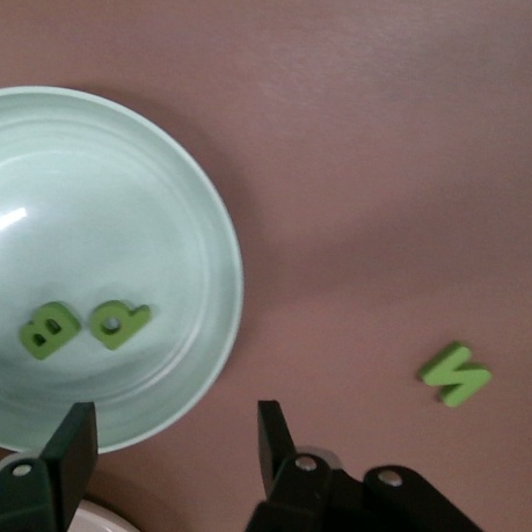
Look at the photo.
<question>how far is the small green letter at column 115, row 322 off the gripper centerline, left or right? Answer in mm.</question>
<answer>About 40 millimeters to the left, I think.</answer>
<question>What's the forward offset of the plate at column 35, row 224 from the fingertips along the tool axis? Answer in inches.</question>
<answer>Something like 3.6 inches.</answer>
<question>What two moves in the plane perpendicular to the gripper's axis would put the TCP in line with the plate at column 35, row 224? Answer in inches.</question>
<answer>It's 3.2 inches to the left and 2.6 inches up.</answer>
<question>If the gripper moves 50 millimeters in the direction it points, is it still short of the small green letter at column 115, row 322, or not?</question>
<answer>Yes</answer>
